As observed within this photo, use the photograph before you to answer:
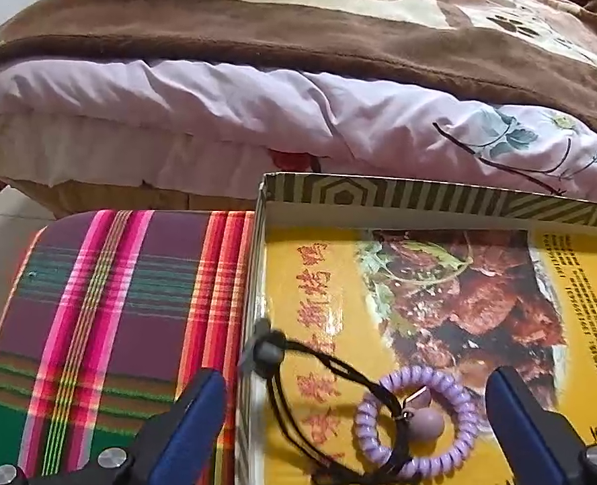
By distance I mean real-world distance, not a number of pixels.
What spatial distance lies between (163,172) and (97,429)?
399mm

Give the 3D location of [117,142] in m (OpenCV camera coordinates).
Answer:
(-0.232, -0.127, 0.480)

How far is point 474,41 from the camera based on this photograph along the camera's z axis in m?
0.63

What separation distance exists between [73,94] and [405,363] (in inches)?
18.94

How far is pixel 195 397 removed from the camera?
0.332 ft

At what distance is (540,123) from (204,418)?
0.54m

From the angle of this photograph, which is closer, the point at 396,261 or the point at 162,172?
the point at 396,261

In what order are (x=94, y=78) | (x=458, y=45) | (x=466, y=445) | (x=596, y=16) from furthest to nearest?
1. (x=596, y=16)
2. (x=458, y=45)
3. (x=94, y=78)
4. (x=466, y=445)

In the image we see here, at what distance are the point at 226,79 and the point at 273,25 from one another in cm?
17.1

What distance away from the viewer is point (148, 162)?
1.636 ft

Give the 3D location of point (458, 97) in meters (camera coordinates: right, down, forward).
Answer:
(0.205, -0.195, 0.493)

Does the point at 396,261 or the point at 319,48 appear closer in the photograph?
the point at 396,261

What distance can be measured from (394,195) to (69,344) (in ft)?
0.64

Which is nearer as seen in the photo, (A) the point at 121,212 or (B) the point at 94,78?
(A) the point at 121,212

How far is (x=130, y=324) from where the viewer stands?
0.638 ft

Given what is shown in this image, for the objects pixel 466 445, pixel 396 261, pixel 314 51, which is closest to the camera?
pixel 466 445

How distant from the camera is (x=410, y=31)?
0.62m

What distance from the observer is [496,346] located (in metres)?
0.19

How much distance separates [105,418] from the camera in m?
0.16

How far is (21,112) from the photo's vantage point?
0.45m

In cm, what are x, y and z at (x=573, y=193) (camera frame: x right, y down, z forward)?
(35.3, -6.9, 44.8)

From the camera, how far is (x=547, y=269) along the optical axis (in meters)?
0.23

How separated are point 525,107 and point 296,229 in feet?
1.43
